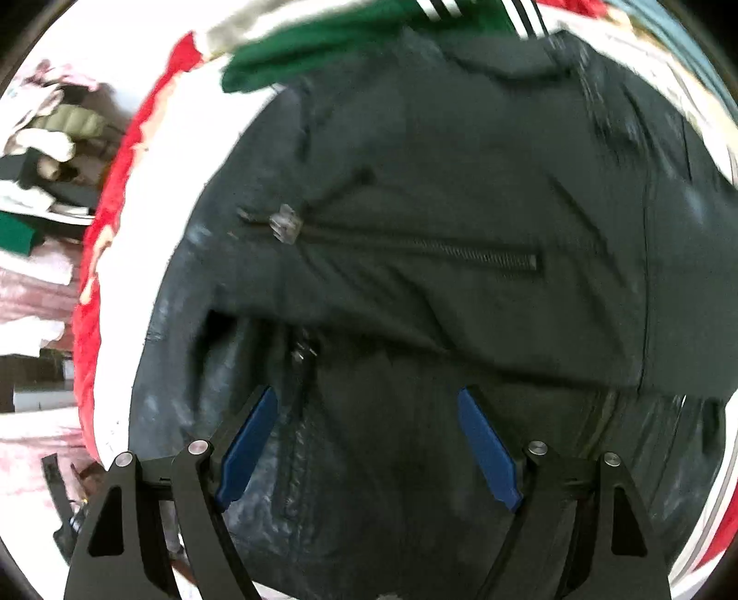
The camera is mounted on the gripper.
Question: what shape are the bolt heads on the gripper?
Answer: round

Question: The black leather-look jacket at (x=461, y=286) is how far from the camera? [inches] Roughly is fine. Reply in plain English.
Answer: The camera is 5 inches from the black leather-look jacket at (x=461, y=286).

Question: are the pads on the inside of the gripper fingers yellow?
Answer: no, they're blue.

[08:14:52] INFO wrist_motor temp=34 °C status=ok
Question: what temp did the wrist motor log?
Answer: 34 °C

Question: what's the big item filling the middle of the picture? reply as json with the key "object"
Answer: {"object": "black jacket"}

